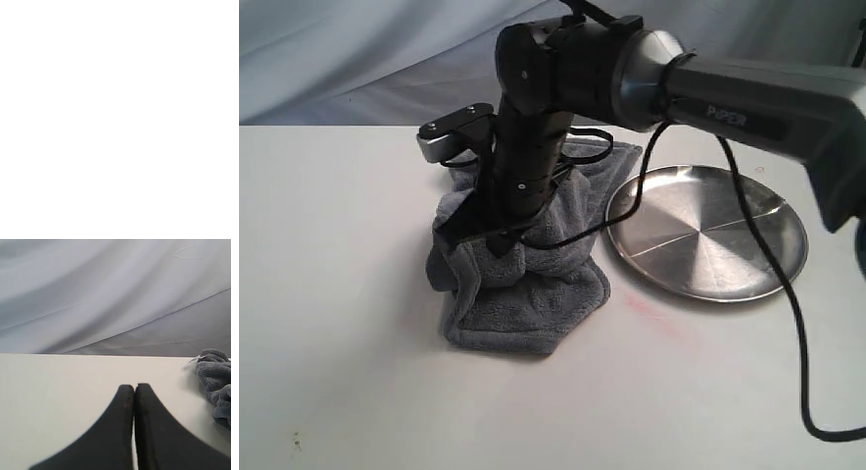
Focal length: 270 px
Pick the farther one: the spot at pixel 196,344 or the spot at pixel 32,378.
The spot at pixel 196,344.
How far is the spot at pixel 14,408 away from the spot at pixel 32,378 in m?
Around 0.065 m.
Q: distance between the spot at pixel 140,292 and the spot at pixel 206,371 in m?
Best guess: 0.411 m.
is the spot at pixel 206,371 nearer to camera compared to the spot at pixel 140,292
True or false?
true
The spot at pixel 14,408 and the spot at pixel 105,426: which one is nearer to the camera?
The spot at pixel 105,426 is closer.
